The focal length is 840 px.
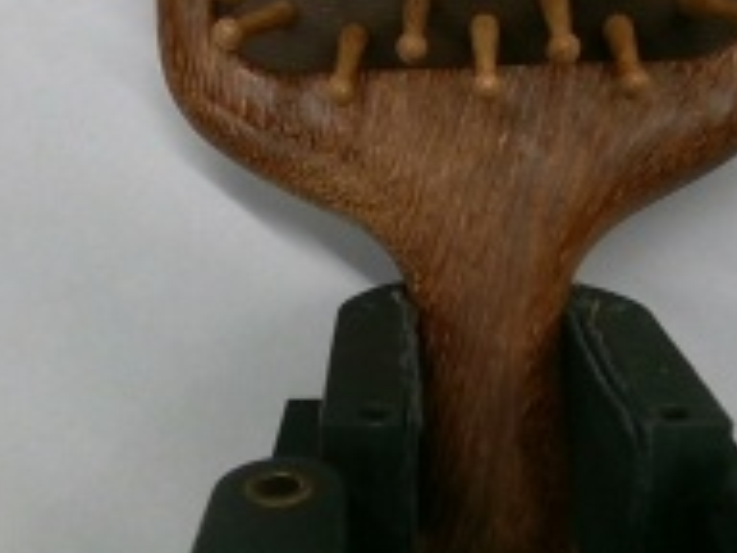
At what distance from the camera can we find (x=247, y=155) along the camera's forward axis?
0.088 m

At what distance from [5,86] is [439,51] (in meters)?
0.069

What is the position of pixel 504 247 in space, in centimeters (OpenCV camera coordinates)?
(1.4, -0.3, 8.3)

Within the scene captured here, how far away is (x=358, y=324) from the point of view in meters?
0.083

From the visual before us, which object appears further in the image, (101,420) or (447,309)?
(101,420)

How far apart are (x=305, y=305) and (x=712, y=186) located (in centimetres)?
5.8

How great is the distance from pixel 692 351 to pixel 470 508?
0.046 meters

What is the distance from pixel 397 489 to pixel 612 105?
1.72 inches

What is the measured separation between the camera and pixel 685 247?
111 millimetres

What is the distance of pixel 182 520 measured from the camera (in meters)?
0.110

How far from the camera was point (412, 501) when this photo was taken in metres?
0.069

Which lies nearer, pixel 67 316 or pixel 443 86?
pixel 443 86

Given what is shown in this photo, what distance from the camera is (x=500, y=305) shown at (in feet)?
0.272

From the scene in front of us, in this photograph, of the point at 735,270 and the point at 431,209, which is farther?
the point at 735,270

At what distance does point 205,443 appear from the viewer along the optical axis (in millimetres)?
111

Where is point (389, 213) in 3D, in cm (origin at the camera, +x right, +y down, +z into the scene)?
(0.2, -0.6, 8.6)

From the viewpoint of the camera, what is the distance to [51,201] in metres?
0.118

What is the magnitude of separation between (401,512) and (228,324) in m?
0.052

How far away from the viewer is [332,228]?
0.377 ft

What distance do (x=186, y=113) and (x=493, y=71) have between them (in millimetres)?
33

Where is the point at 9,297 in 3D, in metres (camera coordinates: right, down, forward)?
(-0.049, 0.003, 0.116)
